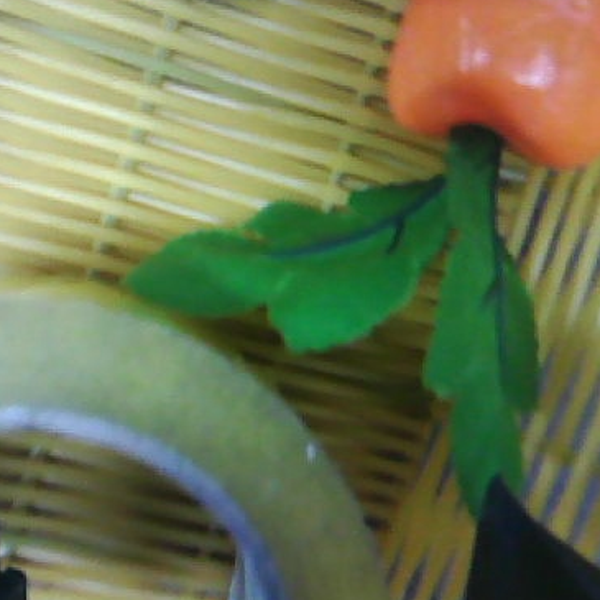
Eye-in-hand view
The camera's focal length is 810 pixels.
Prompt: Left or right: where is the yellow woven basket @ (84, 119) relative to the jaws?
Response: left

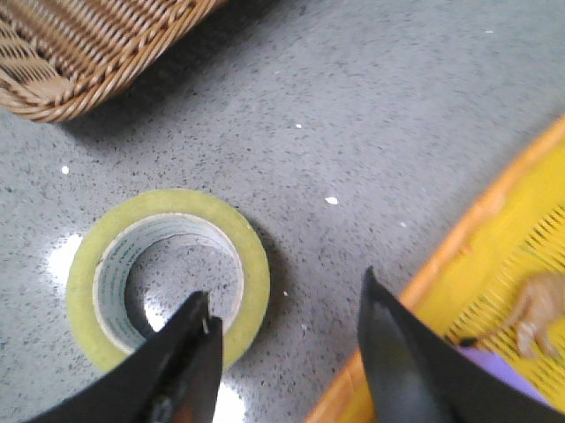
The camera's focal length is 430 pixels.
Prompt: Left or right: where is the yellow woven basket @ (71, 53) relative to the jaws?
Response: left

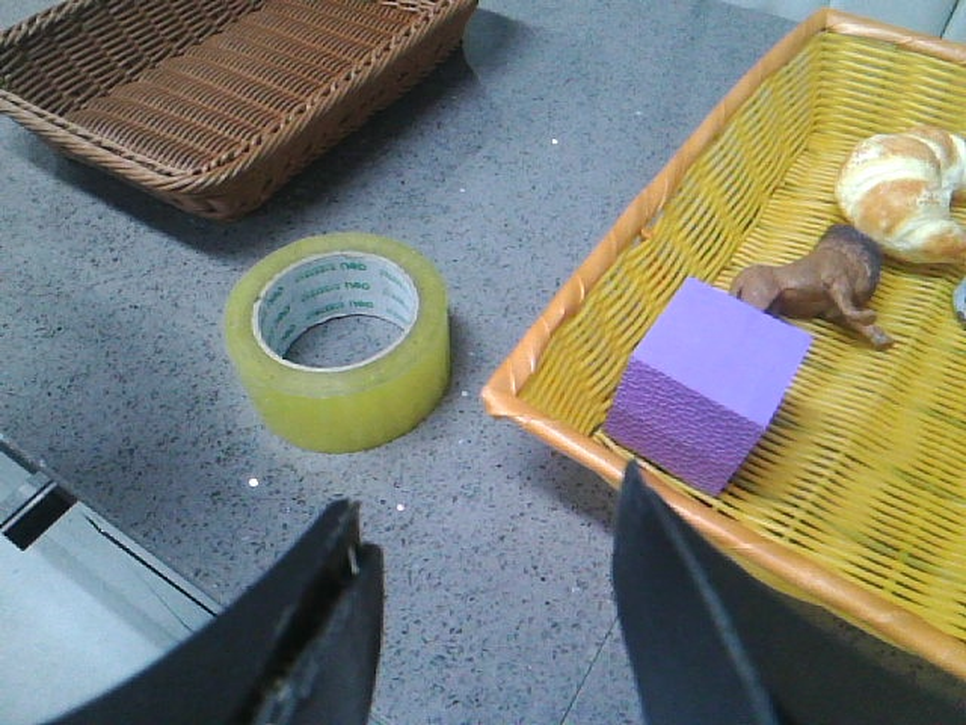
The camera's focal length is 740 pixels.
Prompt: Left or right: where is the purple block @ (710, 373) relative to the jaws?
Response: right

